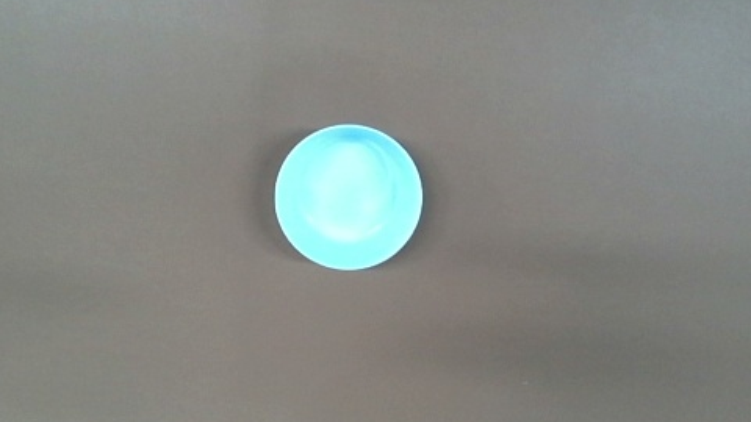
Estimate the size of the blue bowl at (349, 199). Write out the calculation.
Real span ≈ 12.3 cm
Edge pixels: (274, 198), (423, 198)
Span in the image = 423 − 274 = 149 px
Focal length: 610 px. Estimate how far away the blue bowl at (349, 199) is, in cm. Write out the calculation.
Distance = focal length × real span ÷ span in the image = 610 × 12.3 ÷ 149 = 50.4 cm
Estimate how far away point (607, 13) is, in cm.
49.0
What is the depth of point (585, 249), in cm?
53.5
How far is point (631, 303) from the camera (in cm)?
54.5
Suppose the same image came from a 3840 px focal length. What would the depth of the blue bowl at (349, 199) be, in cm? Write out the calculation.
Distance = focal length × real span ÷ span in the image = 3840 × 12.3 ÷ 149 = 317.0 cm
